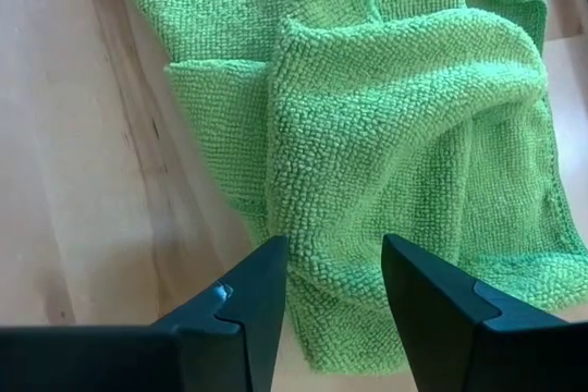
In its own camera frame, must the tool tip rise or drop to point straight at the crumpled green towel at (x=400, y=142)? Up.
Is the crumpled green towel at (x=400, y=142) still farther away than 4 centimetres along the line the tool tip is pointing? No.
am i left of the crumpled green towel at (x=400, y=142) Yes.
